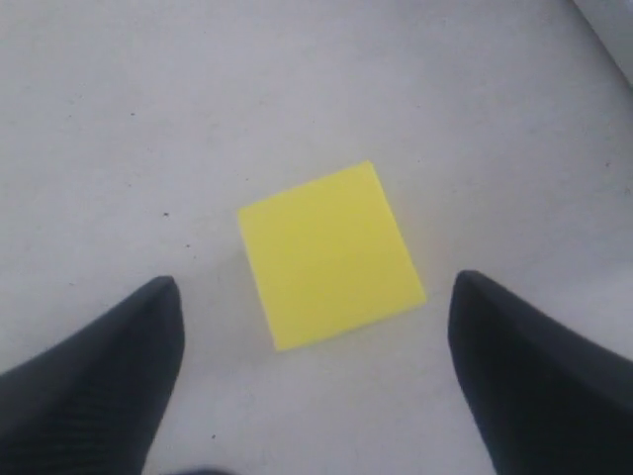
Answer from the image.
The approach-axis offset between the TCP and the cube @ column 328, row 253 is 0.066 meters.
